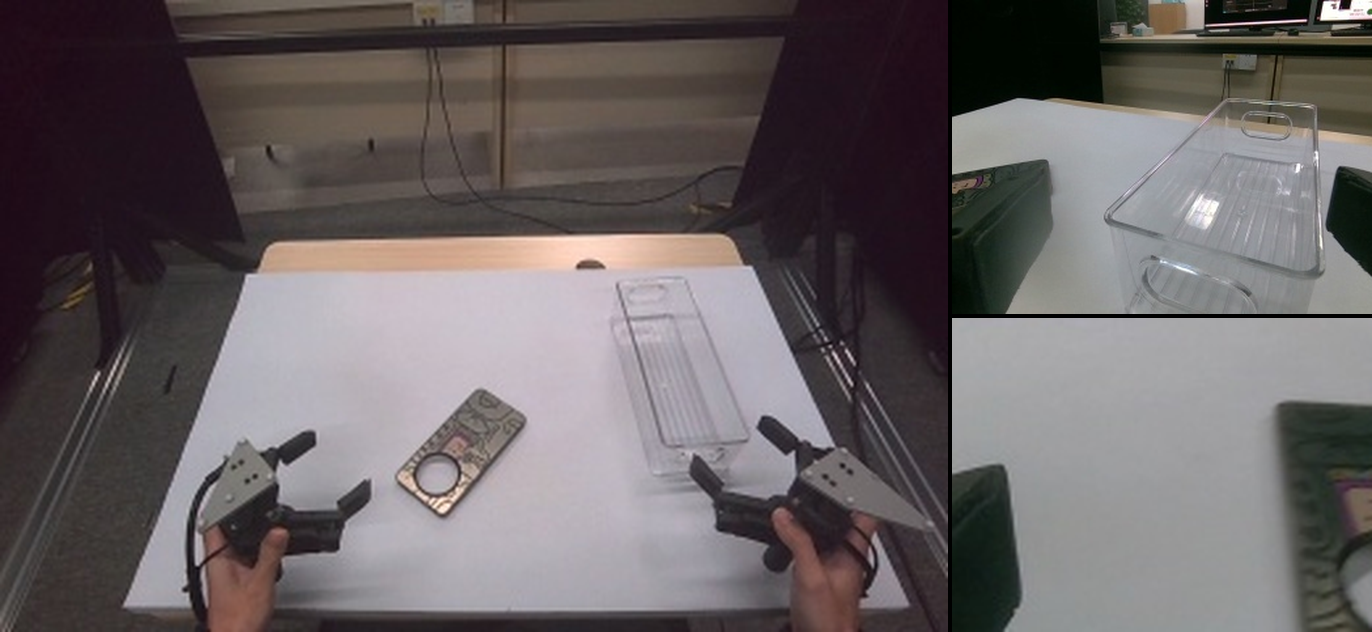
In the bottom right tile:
What is the depth value of the surface at x=1255, y=471? Round it.
Answer:
11 inches
What is the depth value of the surface at x=994, y=348? Round it.
Answer:
15 inches
What is the depth value of the surface at x=1164, y=325? Round it.
Answer:
16 inches
